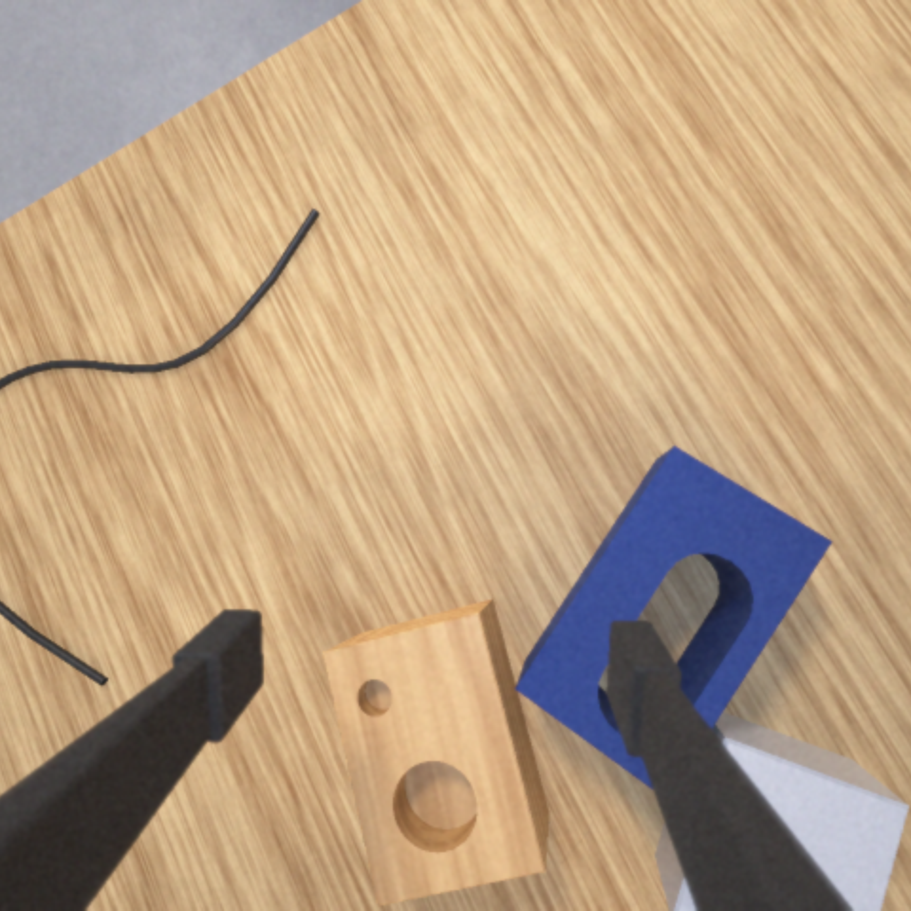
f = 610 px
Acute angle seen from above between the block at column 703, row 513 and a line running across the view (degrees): 56
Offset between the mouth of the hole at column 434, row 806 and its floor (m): 0.012
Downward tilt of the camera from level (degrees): 78
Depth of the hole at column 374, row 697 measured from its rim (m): 0.007
